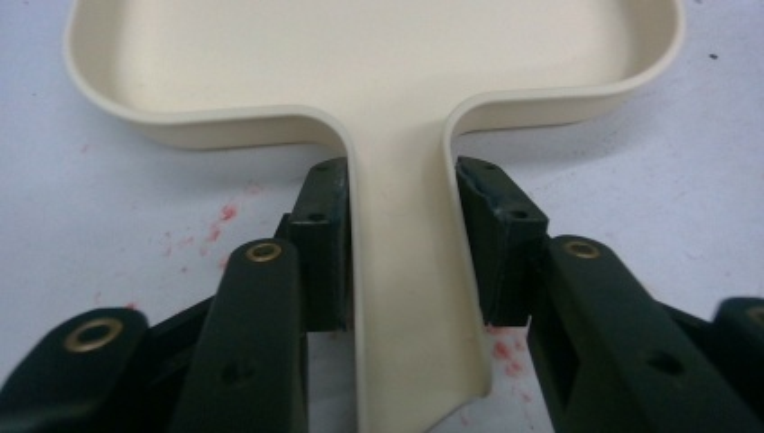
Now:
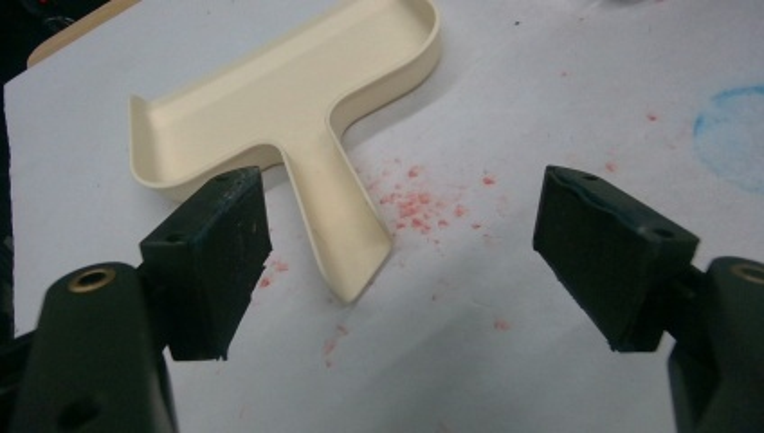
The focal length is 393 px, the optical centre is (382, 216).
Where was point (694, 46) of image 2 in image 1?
out of view
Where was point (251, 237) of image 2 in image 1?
on the gripper
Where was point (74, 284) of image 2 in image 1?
on the gripper
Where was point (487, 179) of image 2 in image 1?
hidden
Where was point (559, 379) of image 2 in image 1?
out of view
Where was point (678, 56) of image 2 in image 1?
out of view
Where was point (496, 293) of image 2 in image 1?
out of view
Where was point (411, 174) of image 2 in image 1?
hidden
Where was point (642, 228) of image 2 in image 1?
on the gripper
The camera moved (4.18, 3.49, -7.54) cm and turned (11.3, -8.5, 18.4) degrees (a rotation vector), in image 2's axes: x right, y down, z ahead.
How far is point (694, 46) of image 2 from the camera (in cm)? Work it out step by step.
In image 1: out of view, so can't triangulate
Estimated depth ~ 16.6 cm
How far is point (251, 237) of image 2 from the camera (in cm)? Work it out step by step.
In image 1: it moves with the camera, so can't triangulate
Estimated depth ~ 9.8 cm
